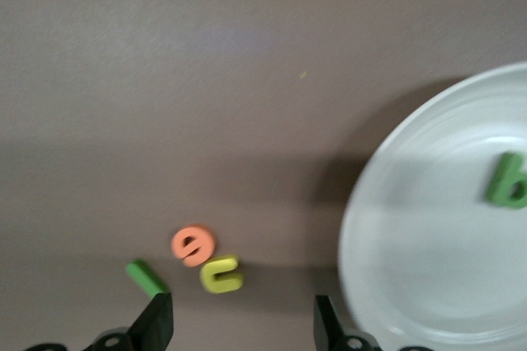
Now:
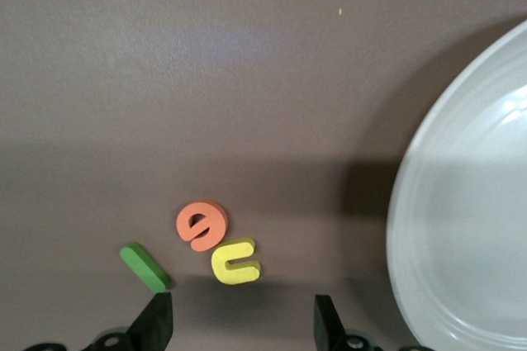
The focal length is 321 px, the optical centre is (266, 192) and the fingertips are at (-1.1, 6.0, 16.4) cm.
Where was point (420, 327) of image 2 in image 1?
[367, 323]
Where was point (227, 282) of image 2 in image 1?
[214, 291]
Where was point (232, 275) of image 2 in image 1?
[218, 286]
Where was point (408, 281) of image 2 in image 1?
[358, 279]
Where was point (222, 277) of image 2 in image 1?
[210, 287]
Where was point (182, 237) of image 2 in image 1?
[176, 255]
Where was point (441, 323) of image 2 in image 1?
[387, 320]
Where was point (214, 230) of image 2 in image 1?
[204, 249]
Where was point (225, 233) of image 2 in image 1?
[212, 251]
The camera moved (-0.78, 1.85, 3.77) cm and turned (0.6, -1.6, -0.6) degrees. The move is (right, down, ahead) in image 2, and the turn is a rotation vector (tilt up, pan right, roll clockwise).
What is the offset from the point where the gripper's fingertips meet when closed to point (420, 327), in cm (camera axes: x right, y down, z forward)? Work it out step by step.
Match in image 1: (367, 323)
Lens distortion: small
With the camera's turn undone = (367, 323) rotated by (-0.6, 1.6, 0.6) degrees = (376, 329)
Disparity in x = 376 − 420 = -44 px
Pixels from centre = 376 − 266 = 110 px
Depth = (focal length × move right − pixels from centre × move ahead) / disparity = (321 × (-0.78) − 110 × 3.77) / (-44) = (-250.38 − 414.7) / (-44) = -665.08 / (-44) = 15.1 cm
Right of the camera ≈ 7.3 cm
Down from the camera ≈ 6.5 cm
Offset = (right, down, depth) − fingertips = (7.3, 6.5, 15.1) − (-1.1, 6.0, 16.4) = (8.4, 0.5, -1.3) cm
Between the fingers? no
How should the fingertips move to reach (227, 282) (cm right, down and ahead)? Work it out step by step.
Match in image 1: (214, 291)
Lens distortion: small
With the camera's turn undone = (214, 291) rotated by (-0.6, 1.6, 0.6) degrees = (222, 294)
Disparity in y = 294 − 282 = 12 px
Pixels from centre = 294 − 192 = 102 px
Depth = (focal length × move down − pixels from centre × move ahead) / disparity = (321 × 1.85 − 102 × 3.77) / 12 = (593.85 − 384.54) / 12 = 209.31 / 12 = 17.4 cm
Right of the camera = (x − centre x) × depth / focal length = (227 − 266) × 17.4 / 321 = -2.1 cm
Down from the camera = (y − centre y) × depth / focal length = (282 − 192) × 17.4 / 321 = 4.9 cm
Offset = (right, down, depth) − fingertips = (-2.1, 4.9, 17.4) − (-1.1, 6.0, 16.4) = (-1.0, -1.1, 1.0) cm
Between the fingers? maybe
